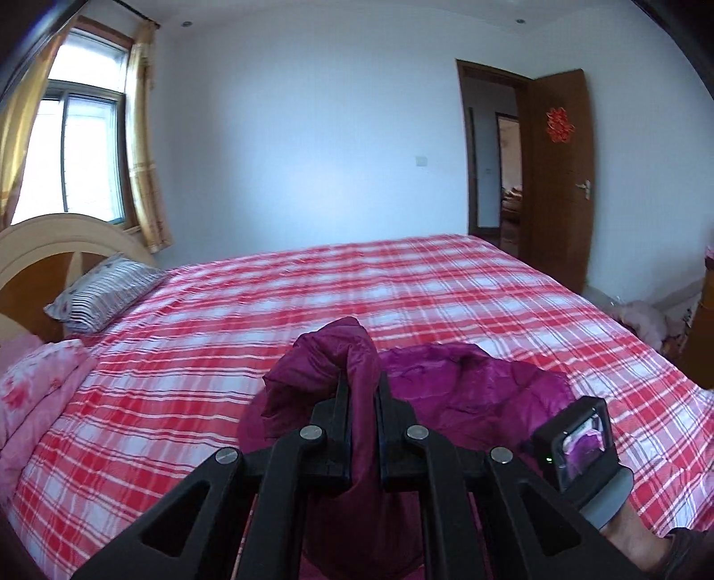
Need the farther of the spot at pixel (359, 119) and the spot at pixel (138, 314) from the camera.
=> the spot at pixel (359, 119)
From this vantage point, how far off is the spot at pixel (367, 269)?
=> 0.96m
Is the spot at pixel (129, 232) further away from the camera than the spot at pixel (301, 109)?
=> no
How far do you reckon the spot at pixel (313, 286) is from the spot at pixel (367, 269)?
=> 0.21m
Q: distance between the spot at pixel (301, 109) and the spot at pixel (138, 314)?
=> 1.82m
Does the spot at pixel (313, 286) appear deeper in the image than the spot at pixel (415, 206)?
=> no
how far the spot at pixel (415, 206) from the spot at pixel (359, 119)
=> 0.85m
